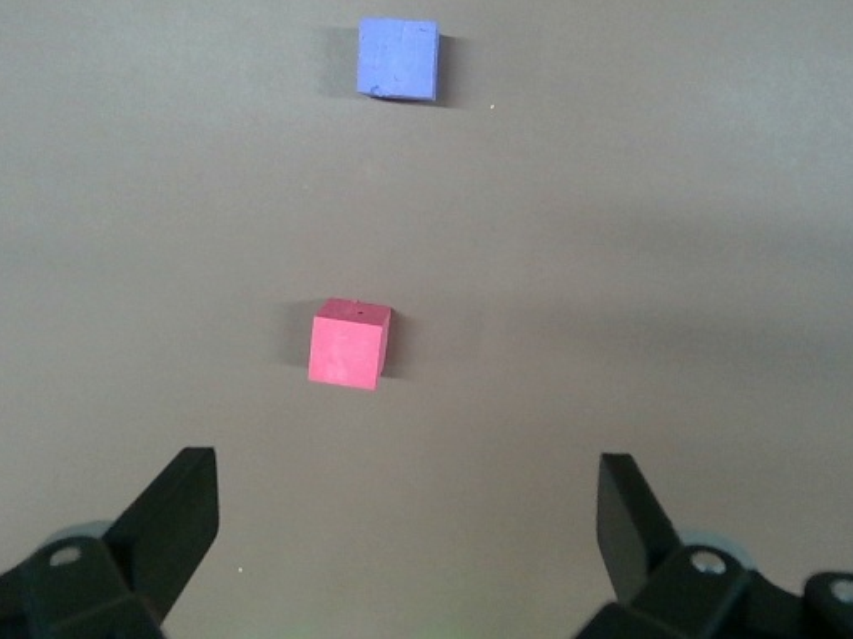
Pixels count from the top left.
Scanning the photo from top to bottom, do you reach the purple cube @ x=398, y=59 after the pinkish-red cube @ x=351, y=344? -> no
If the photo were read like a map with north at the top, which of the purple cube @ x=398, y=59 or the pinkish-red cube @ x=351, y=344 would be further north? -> the purple cube
